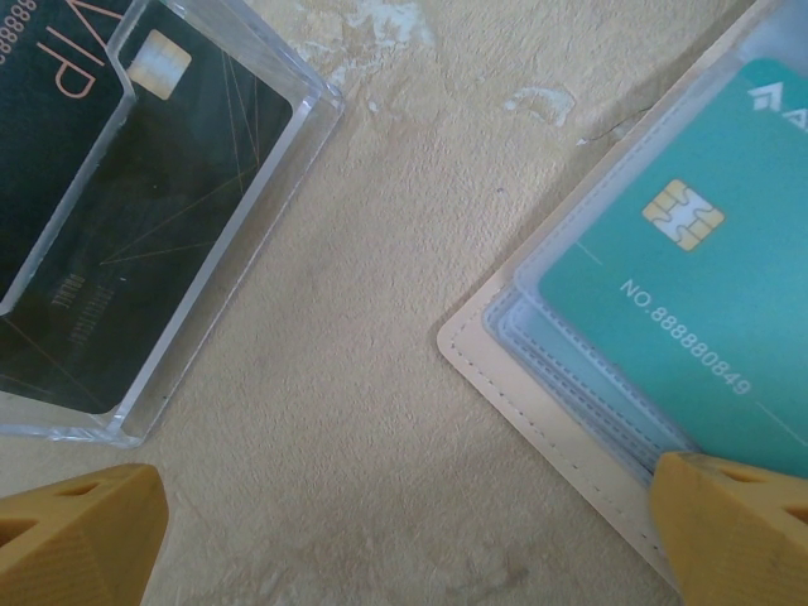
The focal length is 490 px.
Query: displacement to the card holder @ <530, 392>, fingertip origin, gripper axes
Result: 2.8 cm right, 0.7 cm up and 1.8 cm forward.
Query: Along the tool's pointing axis, how far past the tip is the teal credit card @ <682, 265>?
Result: 1.7 cm.
Query: How far must the end effector travel sideways and vertically to aim directly at the teal credit card @ <682, 265>?
Result: 5.3 cm right and 3.7 cm up.
